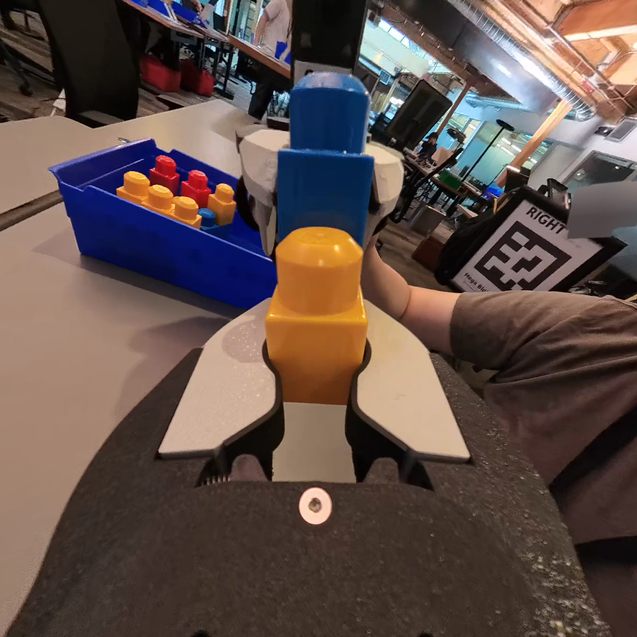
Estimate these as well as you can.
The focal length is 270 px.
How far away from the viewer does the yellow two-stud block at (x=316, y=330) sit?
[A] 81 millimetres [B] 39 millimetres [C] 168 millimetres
A
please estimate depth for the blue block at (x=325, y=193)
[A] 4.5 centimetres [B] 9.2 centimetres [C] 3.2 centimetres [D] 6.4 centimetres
B
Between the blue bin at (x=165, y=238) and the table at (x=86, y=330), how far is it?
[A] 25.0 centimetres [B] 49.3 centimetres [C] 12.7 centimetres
C
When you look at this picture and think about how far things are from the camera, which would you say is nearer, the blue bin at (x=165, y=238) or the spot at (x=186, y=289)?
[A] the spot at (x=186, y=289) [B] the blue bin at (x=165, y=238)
B
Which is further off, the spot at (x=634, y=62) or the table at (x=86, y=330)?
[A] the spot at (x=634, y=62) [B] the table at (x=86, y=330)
A
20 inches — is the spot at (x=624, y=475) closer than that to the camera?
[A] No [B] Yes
B
